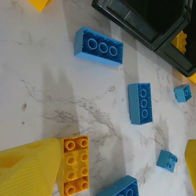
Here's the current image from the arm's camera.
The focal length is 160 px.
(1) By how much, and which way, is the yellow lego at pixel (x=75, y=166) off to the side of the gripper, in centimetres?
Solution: Left by 5.3 centimetres
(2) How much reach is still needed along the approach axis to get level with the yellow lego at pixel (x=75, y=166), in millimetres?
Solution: Roughly 47 millimetres
